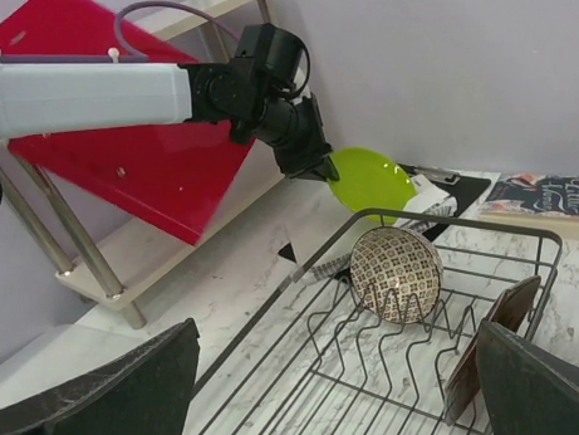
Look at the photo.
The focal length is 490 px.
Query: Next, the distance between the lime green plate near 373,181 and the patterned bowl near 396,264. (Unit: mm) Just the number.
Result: 214
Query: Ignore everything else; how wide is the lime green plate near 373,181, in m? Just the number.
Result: 0.108
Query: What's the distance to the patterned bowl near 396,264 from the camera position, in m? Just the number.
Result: 0.558
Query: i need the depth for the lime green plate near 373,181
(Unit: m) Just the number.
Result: 0.732
